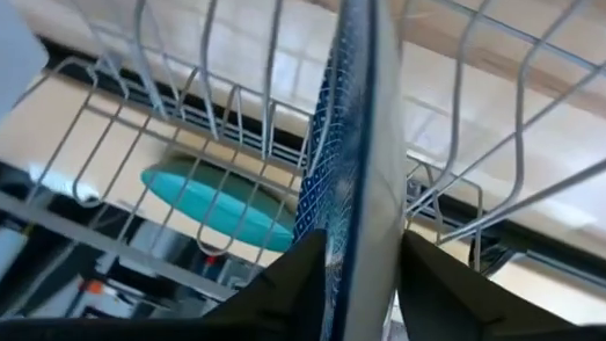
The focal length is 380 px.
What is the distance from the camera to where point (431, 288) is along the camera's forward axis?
0.248 feet

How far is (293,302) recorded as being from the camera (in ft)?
0.213

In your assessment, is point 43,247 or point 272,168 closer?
point 272,168

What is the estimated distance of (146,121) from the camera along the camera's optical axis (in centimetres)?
42.2

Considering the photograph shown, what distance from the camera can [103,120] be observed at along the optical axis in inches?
18.62

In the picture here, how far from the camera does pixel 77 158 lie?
0.712 meters

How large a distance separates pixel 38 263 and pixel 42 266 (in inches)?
1.59

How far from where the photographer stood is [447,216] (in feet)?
1.040

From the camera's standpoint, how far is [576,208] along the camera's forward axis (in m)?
0.259

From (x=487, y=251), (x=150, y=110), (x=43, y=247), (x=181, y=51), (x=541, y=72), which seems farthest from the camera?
(x=43, y=247)

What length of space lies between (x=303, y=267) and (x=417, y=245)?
31 millimetres

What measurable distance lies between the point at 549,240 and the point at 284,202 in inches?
11.25

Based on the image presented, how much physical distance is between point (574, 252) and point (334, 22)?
286 millimetres

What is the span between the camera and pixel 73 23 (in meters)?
0.308

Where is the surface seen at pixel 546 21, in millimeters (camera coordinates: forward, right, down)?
(155, 104, -63)

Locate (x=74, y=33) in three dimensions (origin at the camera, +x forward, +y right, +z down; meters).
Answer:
(0.320, -0.185, -0.111)

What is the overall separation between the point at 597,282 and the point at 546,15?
10.67 inches

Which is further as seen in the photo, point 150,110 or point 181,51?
point 150,110

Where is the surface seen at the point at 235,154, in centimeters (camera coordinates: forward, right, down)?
(40.2, -7.0, -1.6)

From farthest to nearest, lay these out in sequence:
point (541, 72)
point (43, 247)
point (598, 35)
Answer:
1. point (43, 247)
2. point (541, 72)
3. point (598, 35)

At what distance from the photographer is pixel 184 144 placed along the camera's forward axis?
0.437 metres

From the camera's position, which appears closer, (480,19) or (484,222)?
(480,19)

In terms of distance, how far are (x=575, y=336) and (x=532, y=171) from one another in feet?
0.795
